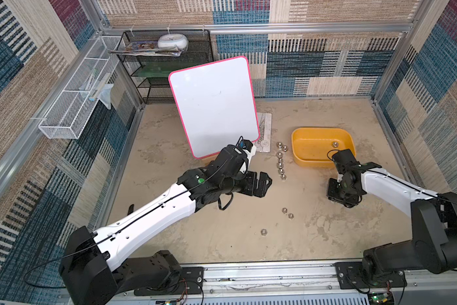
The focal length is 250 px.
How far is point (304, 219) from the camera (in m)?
0.866
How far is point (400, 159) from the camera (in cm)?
105.6
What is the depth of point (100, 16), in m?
0.910
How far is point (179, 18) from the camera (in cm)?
93.7
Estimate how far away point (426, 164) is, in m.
0.936
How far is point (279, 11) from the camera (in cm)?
92.9
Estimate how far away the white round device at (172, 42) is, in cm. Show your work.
Endpoints: (157, 42), (188, 42)
Physical size ≈ 11.3 cm
Size in pixels = 188 - 157 = 31 px
Depth = focal length · physical size / size in pixels = 250 · 11.3 / 31 = 91.1 cm
